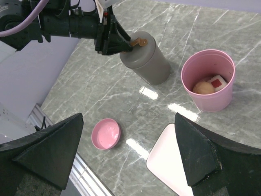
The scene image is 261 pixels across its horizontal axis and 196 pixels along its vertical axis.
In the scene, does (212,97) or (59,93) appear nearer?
(212,97)

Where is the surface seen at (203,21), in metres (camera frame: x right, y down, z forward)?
(0.236, -0.256, 0.541)

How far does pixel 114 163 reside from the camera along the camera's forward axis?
1.808 ft

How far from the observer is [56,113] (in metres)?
0.774

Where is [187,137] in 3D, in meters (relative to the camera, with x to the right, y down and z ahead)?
(0.038, 0.028, 0.112)

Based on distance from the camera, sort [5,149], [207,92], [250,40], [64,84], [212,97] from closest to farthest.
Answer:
[5,149]
[212,97]
[207,92]
[250,40]
[64,84]

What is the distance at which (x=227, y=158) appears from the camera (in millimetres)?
64

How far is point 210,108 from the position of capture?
0.416 meters

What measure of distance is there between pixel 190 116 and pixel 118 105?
26.3 centimetres

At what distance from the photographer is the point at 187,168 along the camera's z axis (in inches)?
4.43

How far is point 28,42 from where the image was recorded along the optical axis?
12.38 inches

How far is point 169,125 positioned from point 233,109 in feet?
0.573

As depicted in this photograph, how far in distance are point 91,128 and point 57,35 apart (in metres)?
0.396

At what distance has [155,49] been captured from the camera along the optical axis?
423 millimetres

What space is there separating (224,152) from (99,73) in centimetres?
68.2

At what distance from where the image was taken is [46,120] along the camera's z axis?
2.582 feet

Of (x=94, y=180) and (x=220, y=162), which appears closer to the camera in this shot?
(x=220, y=162)
